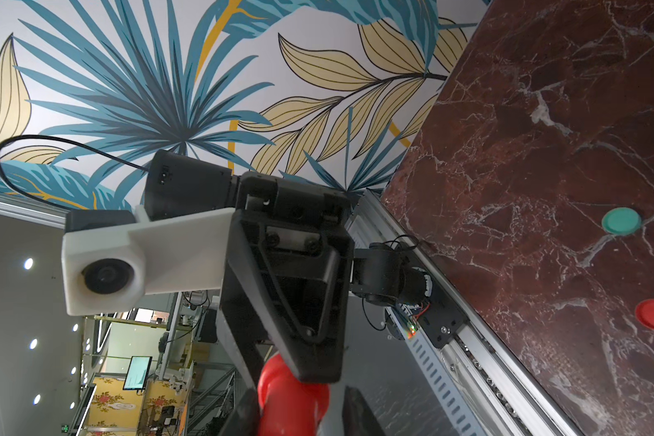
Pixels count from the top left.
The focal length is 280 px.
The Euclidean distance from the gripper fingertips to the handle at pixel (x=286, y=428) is 2 centimetres.
